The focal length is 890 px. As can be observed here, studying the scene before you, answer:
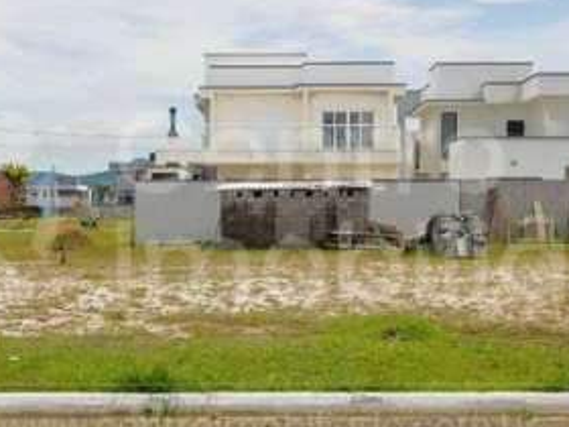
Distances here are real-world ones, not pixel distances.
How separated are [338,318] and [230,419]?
4808 millimetres

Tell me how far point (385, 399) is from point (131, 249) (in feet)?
63.0

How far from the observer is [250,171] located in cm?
3696

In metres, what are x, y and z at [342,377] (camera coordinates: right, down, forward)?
(0.49, 1.38, 7.56)

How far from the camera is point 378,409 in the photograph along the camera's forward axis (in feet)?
21.8

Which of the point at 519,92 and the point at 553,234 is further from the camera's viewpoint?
the point at 519,92

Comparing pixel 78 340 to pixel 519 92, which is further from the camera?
pixel 519 92

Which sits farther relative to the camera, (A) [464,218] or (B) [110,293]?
(A) [464,218]

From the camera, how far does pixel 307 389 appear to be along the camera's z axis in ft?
23.2

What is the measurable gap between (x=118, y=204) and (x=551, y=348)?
45.2m

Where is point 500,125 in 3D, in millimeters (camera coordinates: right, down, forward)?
(9729, -3977, 40479)

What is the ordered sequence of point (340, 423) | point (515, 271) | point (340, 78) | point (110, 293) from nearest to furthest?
point (340, 423), point (110, 293), point (515, 271), point (340, 78)

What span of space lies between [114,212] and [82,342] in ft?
141

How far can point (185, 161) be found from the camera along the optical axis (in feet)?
118

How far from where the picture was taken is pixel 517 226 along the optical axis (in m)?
27.2

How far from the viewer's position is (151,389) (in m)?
6.94

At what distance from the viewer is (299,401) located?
21.9 ft

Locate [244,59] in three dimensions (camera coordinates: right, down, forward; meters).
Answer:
(-1.71, -6.60, 38.47)

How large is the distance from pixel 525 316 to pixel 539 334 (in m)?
1.46

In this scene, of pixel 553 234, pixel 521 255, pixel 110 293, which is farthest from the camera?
pixel 553 234

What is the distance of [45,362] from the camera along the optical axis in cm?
808

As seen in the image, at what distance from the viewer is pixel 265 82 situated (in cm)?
3777

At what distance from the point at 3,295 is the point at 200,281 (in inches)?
142
